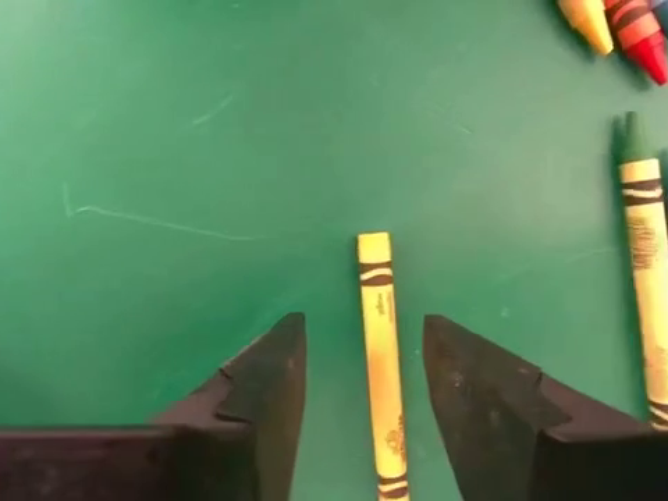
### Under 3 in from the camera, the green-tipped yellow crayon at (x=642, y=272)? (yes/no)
no

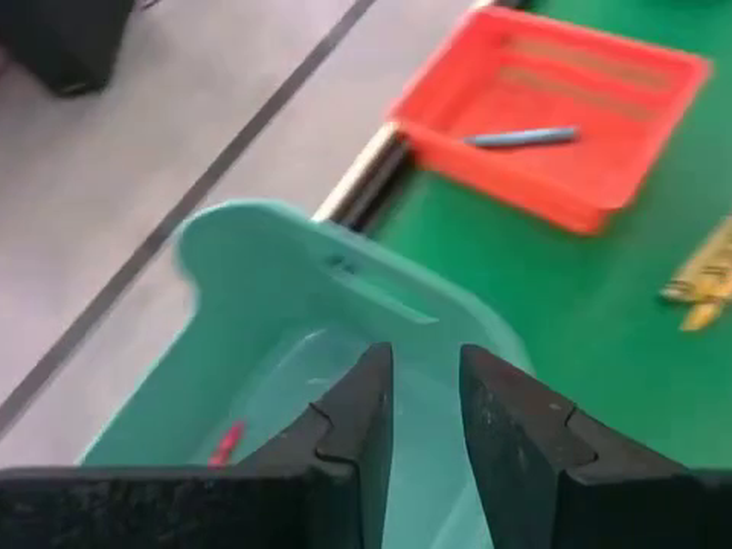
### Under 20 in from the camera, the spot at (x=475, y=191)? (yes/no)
yes

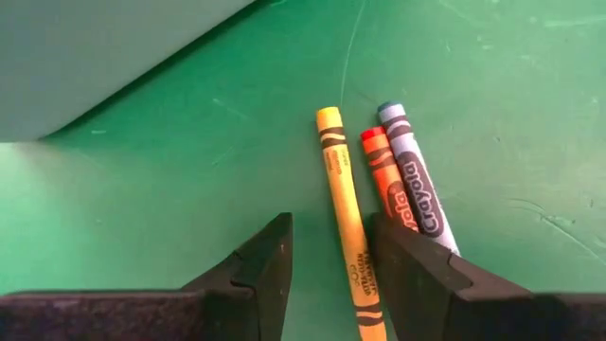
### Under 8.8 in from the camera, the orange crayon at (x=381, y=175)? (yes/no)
yes

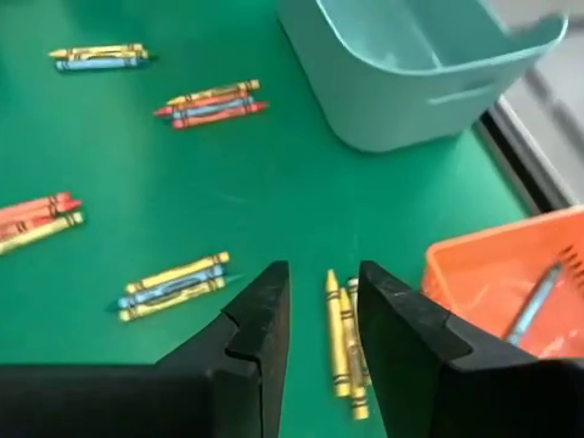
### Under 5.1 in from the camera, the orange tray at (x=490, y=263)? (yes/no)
no

